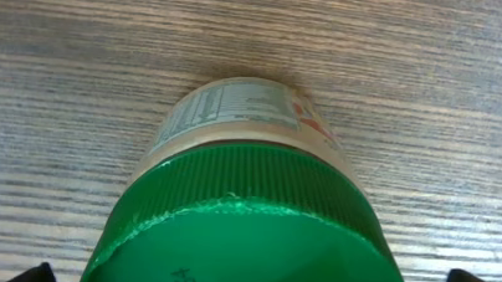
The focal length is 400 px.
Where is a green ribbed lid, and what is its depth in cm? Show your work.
Position in the image: (242, 273)
Edges: (93, 254), (389, 254)
Size in the image = 389 - 93 = 296 px
Physical size: about 5.0 cm
Distance from the camera = focal length * physical size / size in the image = 400 * 5.0 / 296 = 6.8 cm
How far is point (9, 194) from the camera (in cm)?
16.1
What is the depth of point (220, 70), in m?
0.140
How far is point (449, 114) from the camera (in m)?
0.146
